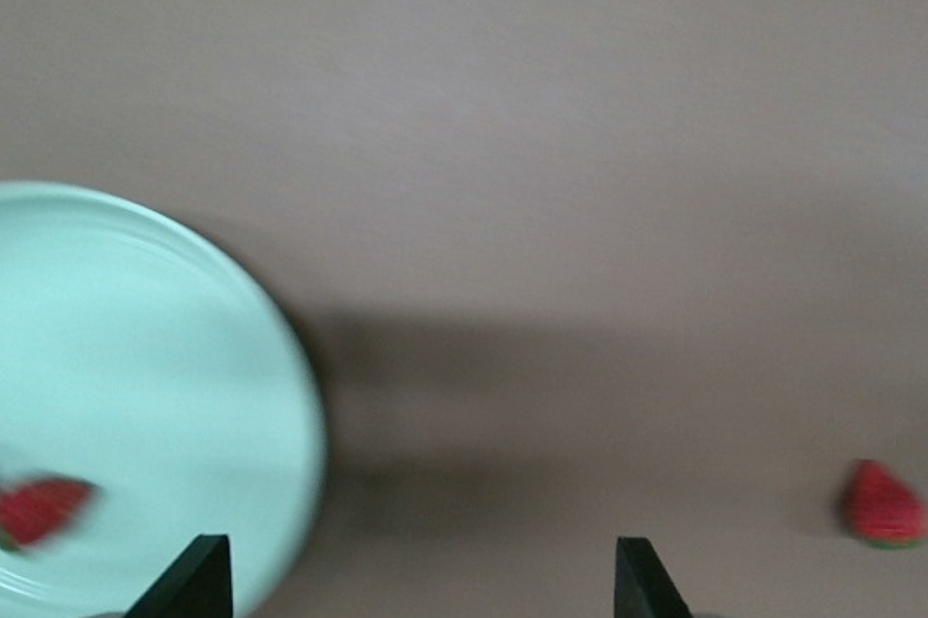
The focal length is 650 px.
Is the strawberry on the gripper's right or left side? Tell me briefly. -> My answer: right.
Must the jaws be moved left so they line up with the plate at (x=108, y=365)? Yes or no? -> Yes.
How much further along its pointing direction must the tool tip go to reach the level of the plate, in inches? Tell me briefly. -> Something like 4.3 in.
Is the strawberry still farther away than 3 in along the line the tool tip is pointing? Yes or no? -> Yes.
